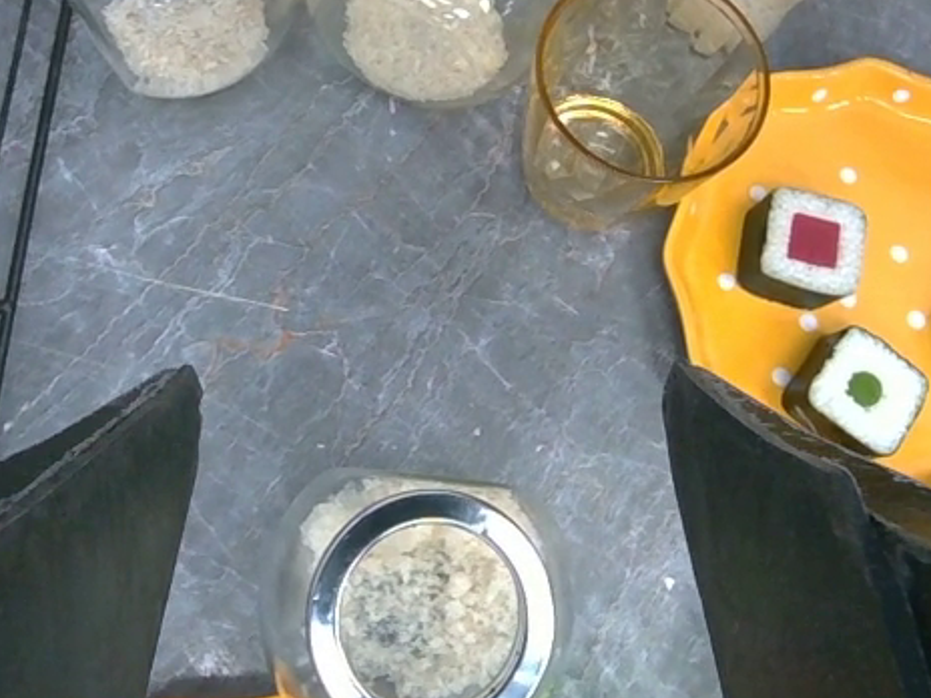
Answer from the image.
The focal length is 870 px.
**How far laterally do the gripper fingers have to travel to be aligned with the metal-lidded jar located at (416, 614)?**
left: 0.6 centimeters

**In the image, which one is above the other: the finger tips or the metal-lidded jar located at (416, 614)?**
the finger tips

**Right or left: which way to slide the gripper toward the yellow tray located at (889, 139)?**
right

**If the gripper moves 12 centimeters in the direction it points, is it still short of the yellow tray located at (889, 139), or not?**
yep

